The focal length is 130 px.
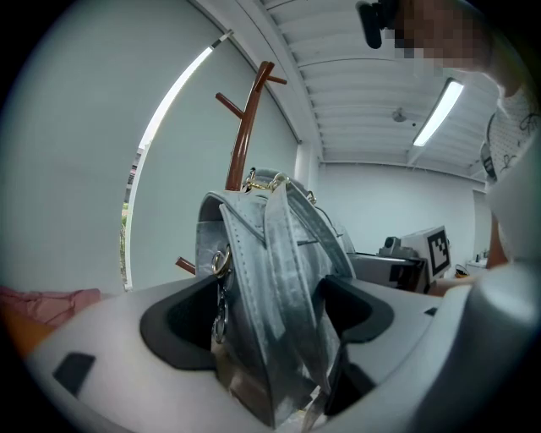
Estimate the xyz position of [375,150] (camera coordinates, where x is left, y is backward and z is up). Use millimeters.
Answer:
(-2097, -1980, 1306)

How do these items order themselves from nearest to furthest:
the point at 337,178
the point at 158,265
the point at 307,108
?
the point at 158,265
the point at 307,108
the point at 337,178

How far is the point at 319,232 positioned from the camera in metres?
0.081

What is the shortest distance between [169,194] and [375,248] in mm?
2984

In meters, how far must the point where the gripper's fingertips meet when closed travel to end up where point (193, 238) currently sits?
0.680

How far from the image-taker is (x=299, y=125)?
162.5 cm

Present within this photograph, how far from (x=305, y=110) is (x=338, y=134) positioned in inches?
37.41

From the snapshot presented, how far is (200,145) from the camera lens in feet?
1.971

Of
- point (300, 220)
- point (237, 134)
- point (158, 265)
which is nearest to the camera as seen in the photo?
point (300, 220)

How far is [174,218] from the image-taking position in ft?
1.740

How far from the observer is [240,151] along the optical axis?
10.26 inches

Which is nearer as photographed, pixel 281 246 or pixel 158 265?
pixel 281 246

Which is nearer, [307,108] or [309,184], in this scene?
[307,108]

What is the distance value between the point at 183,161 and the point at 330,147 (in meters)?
2.758

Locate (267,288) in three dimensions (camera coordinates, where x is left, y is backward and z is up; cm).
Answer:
(0.2, -5.8, -3.7)

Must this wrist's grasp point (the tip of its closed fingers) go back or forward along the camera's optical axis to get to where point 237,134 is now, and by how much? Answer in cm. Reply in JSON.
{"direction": "forward", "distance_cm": 15.4}

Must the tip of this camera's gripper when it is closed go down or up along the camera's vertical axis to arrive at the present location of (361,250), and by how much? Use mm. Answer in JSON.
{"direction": "down", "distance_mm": 644}

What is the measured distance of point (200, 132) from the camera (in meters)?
0.584

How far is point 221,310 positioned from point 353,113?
2.449 m

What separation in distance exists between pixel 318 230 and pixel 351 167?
3044 mm

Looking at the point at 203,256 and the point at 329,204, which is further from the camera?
the point at 329,204

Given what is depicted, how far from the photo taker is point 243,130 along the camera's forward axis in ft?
0.866

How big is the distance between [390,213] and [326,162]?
1.706m

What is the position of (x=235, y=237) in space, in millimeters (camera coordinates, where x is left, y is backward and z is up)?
(18, -62, -11)

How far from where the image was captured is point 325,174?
103.30 inches

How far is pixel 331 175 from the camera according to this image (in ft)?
8.413

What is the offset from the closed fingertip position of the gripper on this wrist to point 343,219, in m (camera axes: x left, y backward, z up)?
(-1.441, -2.256, -0.041)
